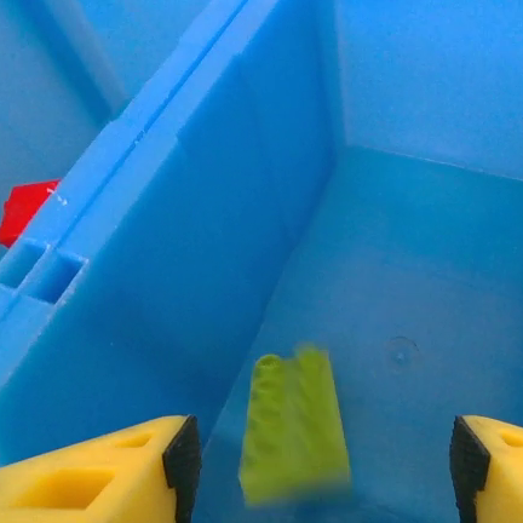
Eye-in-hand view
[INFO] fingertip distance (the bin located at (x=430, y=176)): 18 cm
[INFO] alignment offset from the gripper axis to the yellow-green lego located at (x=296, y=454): Left: 1 cm and down: 6 cm
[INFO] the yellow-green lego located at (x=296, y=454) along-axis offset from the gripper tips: 5 cm
